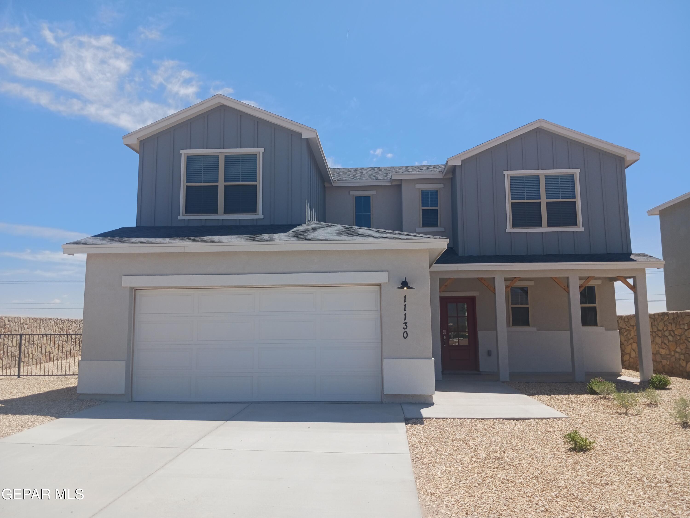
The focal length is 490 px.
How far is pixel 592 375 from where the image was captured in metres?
14.4

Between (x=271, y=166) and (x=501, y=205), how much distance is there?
21.9 feet

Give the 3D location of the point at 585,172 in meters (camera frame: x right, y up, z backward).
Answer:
(6.97, 2.50, -14.30)

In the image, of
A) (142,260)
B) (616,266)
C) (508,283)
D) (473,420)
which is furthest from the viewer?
(508,283)

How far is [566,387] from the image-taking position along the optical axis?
12031 millimetres

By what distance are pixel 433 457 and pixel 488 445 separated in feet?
3.26

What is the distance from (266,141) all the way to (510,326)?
925 cm

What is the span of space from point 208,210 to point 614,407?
10.2 m

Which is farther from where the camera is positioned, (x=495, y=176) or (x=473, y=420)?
(x=495, y=176)

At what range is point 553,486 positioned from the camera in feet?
17.3

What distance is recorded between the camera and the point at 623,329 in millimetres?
17516

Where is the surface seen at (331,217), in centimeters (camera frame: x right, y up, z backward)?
(-46, 139, -1680)

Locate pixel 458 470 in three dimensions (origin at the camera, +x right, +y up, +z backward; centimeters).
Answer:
(134, -250, -584)

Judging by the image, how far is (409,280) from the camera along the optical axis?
32.8ft

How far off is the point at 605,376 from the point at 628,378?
2.04 ft

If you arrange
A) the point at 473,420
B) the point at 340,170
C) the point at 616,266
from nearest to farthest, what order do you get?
1. the point at 473,420
2. the point at 616,266
3. the point at 340,170

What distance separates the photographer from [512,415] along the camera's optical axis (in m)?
8.73

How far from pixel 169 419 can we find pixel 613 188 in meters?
13.1

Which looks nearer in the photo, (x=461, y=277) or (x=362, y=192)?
(x=461, y=277)

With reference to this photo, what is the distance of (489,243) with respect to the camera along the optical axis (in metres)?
14.2

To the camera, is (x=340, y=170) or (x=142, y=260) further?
(x=340, y=170)

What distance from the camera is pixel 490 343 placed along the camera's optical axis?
50.3ft

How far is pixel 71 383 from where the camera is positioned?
1304 centimetres
